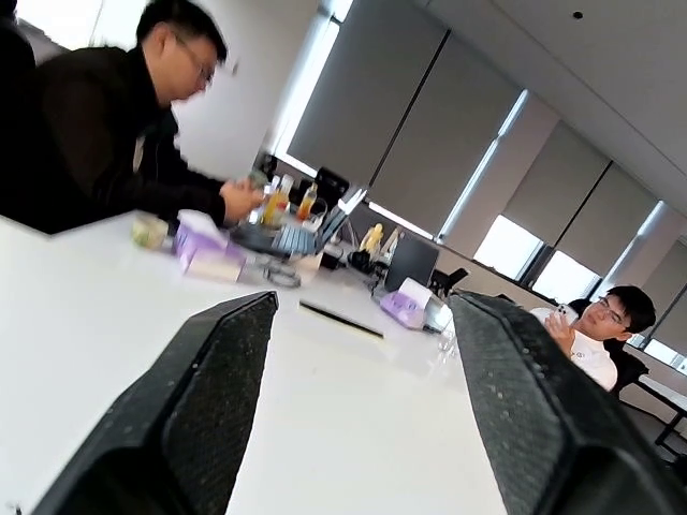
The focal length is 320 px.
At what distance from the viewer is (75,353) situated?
12.59 inches

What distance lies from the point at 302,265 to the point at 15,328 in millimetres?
693

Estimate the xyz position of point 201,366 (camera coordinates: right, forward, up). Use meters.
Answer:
(-0.029, 0.061, -0.016)

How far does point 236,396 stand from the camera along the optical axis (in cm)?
7.5

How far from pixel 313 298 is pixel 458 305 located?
0.696m

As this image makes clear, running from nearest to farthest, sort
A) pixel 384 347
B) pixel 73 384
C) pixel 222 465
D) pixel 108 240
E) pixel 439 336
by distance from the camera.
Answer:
1. pixel 222 465
2. pixel 73 384
3. pixel 108 240
4. pixel 384 347
5. pixel 439 336

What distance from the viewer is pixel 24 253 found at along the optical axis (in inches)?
16.24

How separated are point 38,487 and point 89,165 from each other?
69.4 centimetres

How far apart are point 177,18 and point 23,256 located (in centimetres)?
74.9

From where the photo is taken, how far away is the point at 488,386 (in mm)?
74

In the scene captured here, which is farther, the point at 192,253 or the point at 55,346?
the point at 192,253

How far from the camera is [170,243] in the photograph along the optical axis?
0.658 metres

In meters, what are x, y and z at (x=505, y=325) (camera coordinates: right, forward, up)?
(0.032, 0.070, -0.010)

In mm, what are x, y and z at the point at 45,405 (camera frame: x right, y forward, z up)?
(-249, 260, -102)

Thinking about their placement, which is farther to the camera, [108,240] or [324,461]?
[108,240]

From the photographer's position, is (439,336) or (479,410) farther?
(439,336)

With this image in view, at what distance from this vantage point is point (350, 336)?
0.683 m

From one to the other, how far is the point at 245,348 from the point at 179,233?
626mm

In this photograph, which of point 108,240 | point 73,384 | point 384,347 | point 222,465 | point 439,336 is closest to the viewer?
point 222,465

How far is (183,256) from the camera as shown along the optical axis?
0.589 meters

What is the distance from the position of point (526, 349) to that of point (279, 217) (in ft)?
3.810

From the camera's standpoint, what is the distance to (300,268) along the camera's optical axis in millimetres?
933

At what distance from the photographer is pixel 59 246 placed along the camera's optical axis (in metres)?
0.466
